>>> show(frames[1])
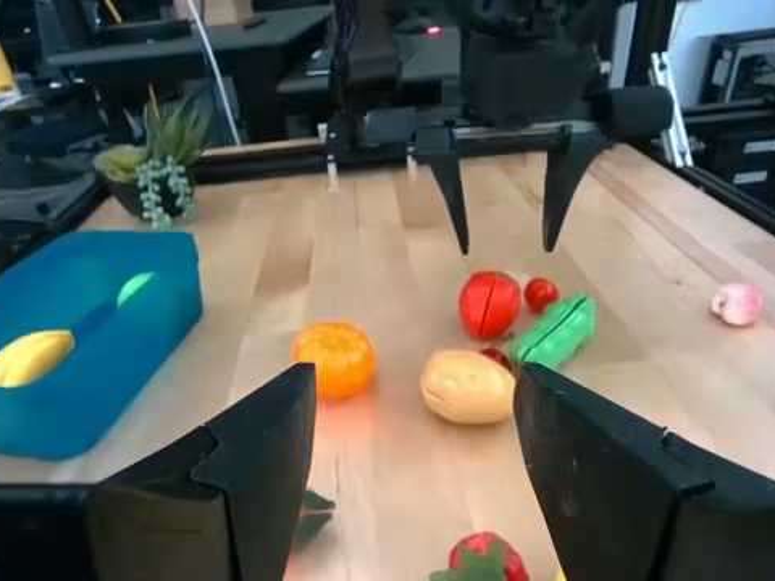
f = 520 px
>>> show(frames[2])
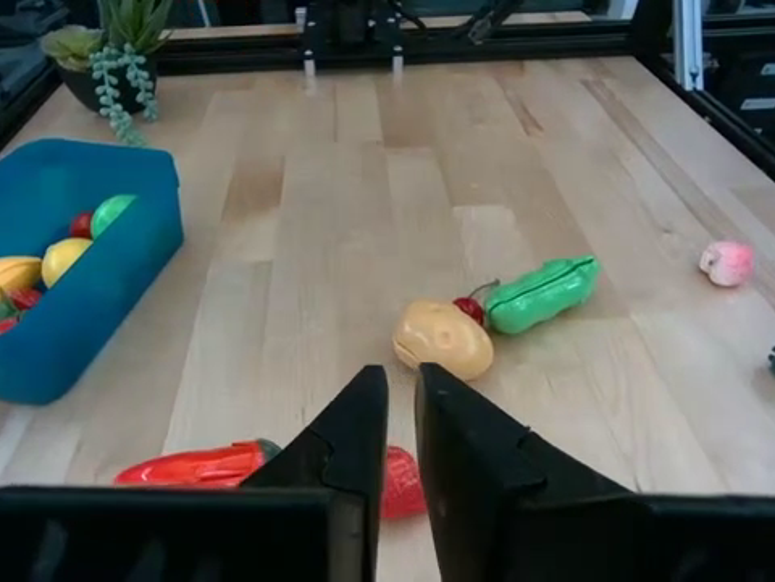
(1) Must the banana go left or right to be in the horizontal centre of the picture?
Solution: Right
